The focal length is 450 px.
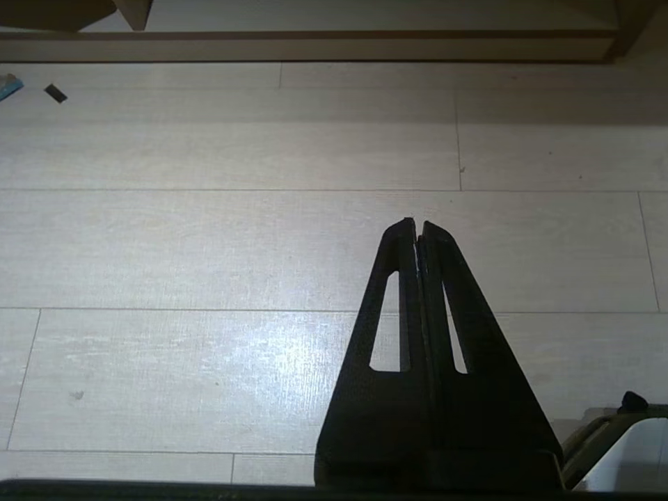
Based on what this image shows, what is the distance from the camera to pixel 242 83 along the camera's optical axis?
81.4cm

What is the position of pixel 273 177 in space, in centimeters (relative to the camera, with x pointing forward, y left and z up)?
(75.1, 9.6, 11.9)

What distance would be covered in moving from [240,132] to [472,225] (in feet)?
1.367

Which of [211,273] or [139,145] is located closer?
[211,273]

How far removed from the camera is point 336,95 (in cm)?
78.9

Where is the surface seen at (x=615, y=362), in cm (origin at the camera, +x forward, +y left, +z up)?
(60.6, -40.2, -16.0)

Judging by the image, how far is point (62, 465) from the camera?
64.4 centimetres

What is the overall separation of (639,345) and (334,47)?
2.209 feet

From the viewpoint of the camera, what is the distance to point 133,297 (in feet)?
2.330

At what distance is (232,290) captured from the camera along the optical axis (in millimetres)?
697

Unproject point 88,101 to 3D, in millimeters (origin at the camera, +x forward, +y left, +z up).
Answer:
(831, 427, 261)

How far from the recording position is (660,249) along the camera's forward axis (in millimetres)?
649

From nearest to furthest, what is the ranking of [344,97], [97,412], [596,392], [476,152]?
1. [596,392]
2. [97,412]
3. [476,152]
4. [344,97]

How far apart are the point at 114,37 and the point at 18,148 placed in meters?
0.249

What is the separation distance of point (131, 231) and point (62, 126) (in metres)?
0.245

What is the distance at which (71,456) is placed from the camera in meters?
0.646

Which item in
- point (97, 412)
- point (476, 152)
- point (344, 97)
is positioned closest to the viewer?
point (97, 412)

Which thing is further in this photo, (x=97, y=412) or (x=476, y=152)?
(x=476, y=152)

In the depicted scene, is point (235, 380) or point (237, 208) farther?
point (237, 208)

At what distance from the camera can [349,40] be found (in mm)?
753

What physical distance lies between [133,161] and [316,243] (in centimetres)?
34.3

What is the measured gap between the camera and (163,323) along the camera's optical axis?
2.270 ft

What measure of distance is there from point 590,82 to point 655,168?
0.186 metres
